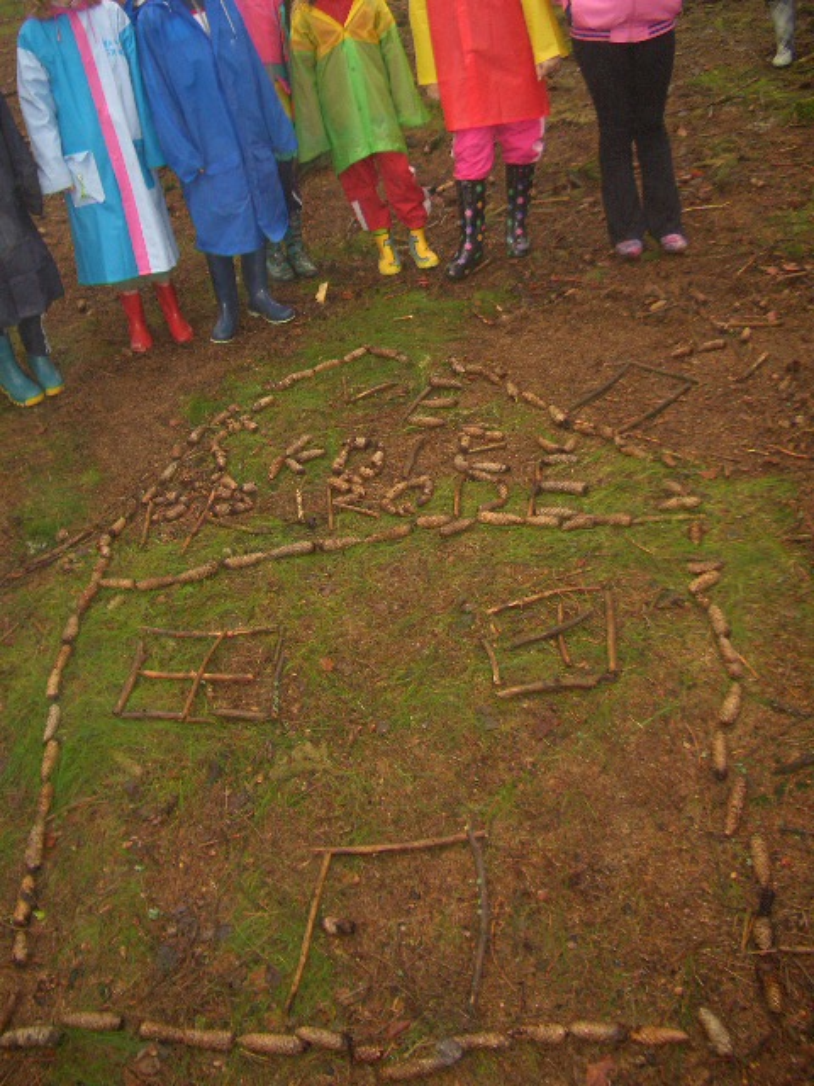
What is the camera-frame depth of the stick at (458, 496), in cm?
446.5
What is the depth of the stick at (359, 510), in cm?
456.4
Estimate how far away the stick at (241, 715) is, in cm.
363.5
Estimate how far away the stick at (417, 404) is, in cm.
523.6
